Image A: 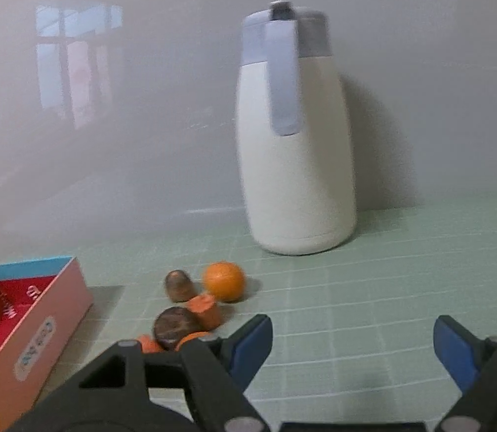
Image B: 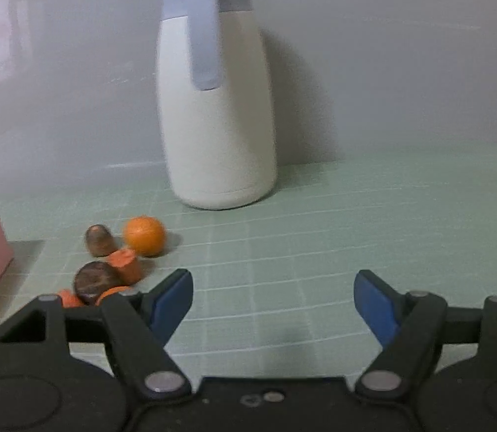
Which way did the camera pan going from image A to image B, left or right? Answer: right
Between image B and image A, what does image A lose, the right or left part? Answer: right
